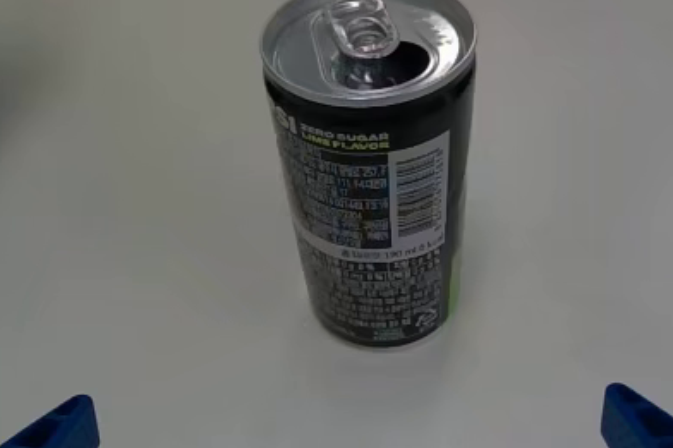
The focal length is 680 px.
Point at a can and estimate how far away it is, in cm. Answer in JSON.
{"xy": [371, 107], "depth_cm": 14.8}
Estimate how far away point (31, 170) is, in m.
0.296
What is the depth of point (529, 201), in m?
0.264
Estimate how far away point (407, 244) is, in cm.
18.4
